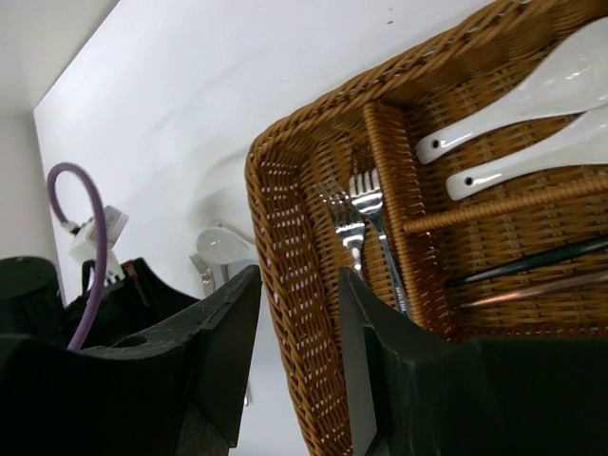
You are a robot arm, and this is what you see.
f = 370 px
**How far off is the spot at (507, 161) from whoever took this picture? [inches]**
9.3in

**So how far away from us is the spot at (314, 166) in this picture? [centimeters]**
33.4cm

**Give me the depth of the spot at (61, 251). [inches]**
30.3in

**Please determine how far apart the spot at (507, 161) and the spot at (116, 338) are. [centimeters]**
35.9cm

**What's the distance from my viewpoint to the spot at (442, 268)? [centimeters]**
27.1cm

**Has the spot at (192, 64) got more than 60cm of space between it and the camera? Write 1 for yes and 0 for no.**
0

